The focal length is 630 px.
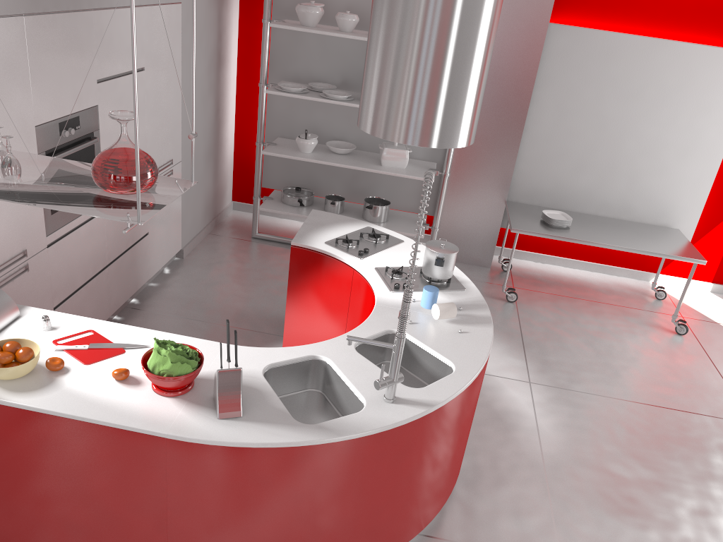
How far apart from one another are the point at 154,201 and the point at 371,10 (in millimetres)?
1648

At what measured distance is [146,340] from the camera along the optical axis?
2.67m

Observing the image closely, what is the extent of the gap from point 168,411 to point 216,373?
0.23m

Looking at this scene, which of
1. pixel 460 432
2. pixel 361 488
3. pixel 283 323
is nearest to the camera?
pixel 361 488

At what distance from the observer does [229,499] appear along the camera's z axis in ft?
7.55

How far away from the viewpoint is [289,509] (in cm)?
237

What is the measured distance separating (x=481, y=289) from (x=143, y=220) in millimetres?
4008

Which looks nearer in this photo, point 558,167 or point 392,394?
point 392,394

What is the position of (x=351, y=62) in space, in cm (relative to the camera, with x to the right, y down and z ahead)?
(-9, -182, 545)

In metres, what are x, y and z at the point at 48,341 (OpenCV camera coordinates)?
(-1.29, 0.29, 2.58)

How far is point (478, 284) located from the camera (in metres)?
5.64

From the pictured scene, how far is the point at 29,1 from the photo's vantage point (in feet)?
9.46

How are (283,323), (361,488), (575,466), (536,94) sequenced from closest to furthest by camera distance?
(361,488) < (575,466) < (283,323) < (536,94)

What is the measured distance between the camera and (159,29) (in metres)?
4.22

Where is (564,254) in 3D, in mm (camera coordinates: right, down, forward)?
(2013, -165, 6211)

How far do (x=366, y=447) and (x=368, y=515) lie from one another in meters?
0.38

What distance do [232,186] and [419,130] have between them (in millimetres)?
3690

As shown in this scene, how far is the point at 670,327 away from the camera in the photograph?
5353mm

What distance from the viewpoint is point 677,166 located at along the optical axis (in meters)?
5.42

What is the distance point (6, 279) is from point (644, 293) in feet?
17.2

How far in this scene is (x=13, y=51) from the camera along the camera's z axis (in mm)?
2838

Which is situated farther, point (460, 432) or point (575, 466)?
point (575, 466)

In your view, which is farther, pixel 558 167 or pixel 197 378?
pixel 558 167
